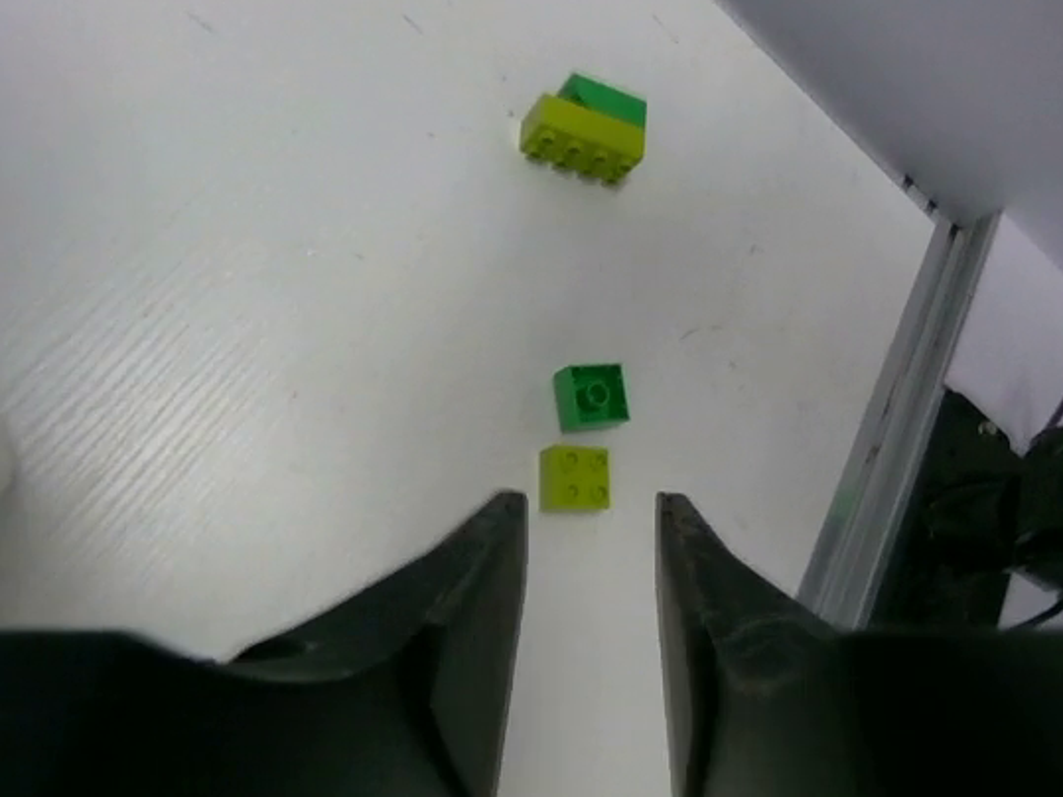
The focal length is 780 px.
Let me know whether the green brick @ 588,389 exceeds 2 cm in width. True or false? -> True
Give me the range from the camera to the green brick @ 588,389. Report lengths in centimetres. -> Approx. 40.4 cm
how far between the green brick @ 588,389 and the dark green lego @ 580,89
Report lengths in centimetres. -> Approx. 16.8 cm
